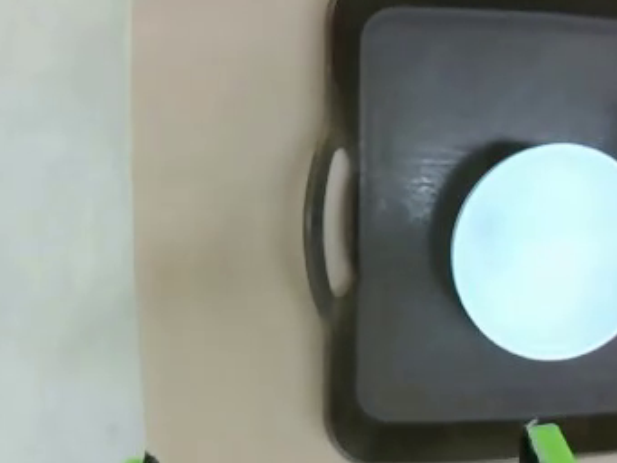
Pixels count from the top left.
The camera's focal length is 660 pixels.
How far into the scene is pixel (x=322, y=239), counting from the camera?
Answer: around 36.9 cm
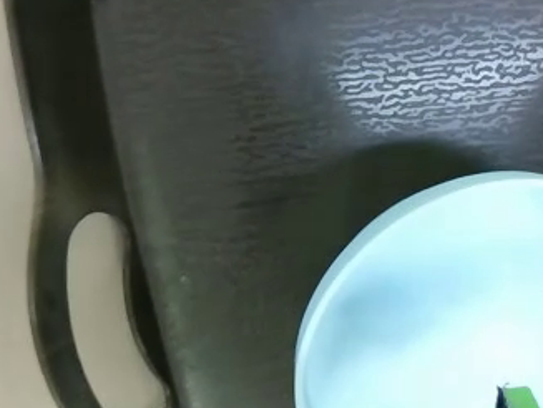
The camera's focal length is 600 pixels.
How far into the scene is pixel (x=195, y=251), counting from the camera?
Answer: around 18.5 cm
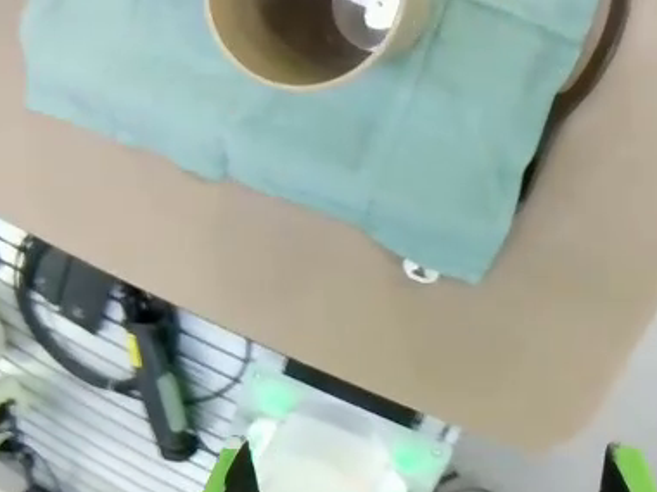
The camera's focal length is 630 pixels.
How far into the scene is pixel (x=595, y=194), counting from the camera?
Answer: around 38.6 cm
